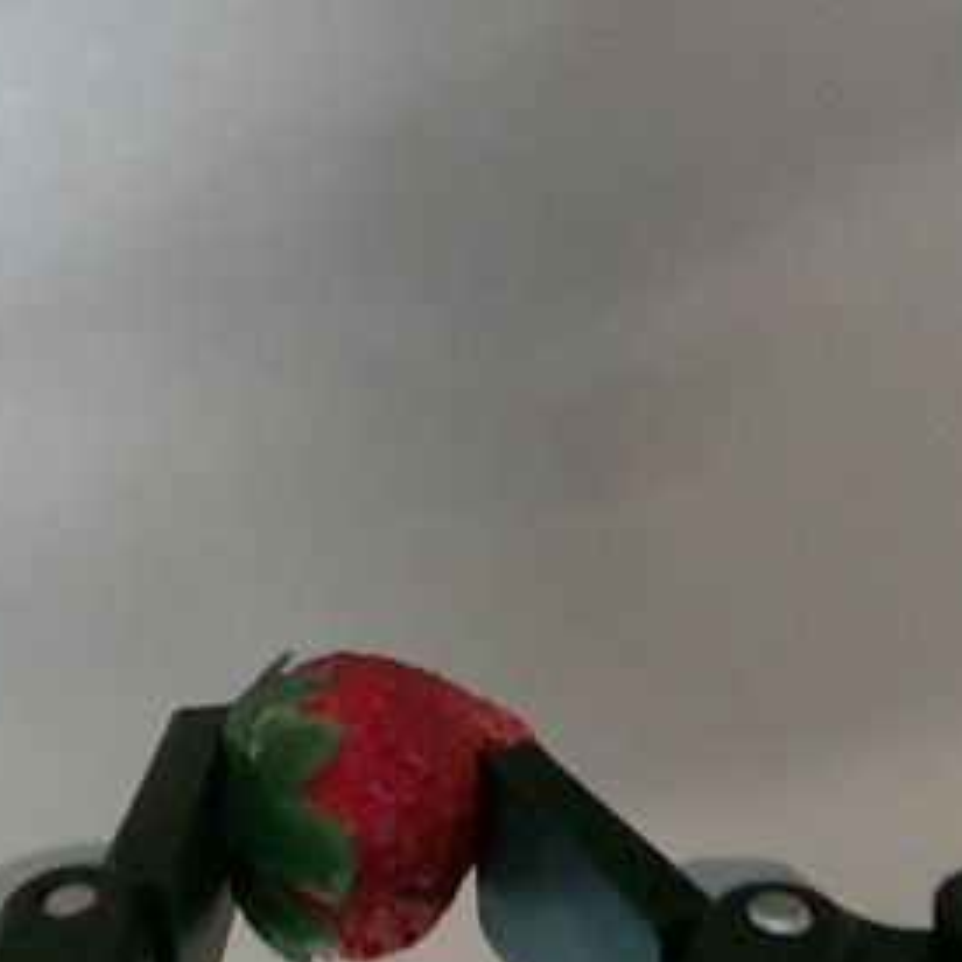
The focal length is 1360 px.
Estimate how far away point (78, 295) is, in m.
0.314
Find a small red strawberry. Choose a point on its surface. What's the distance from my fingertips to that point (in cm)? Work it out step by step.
Where the fingertips would meet: at (371, 774), depth ≈ 16.4 cm
Small red strawberry: at (355, 750), depth ≈ 13.4 cm
Forward = object depth - fingertip depth = 13.4 - 16.4 = -3.0 cm
Right of the fingertips ≈ 0.0 cm
Down from the fingertips ≈ -1.3 cm
Distance = sqrt(forward^2 + right^2 + down^2) = sqrt((-3.0)^2 + 0.0^2 + (-1.3)^2) = 3.3 cm
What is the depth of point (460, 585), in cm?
32.7
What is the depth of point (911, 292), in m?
0.255
